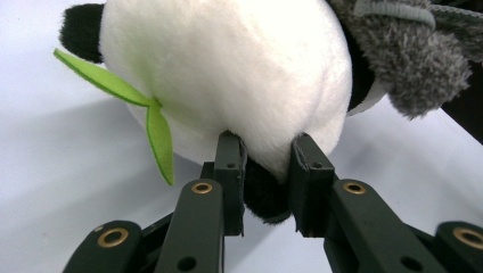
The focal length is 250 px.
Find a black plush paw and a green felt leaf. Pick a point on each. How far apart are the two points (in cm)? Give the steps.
Black plush paw: at (263, 191), depth ≈ 9.5 cm
Green felt leaf: at (156, 123), depth ≈ 10.2 cm
Difference across the image ≈ 5.1 cm
Depth difference = 10.2 − 9.5 = 0.7 cm
Distance = √(difference across the image² + depth difference²) = √(5.1² + 0.7²) = 5.1 cm
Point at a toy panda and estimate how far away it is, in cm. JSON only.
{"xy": [248, 65], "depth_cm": 9.8}
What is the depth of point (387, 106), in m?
0.350
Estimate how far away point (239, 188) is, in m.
0.077
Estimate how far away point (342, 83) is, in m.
0.107
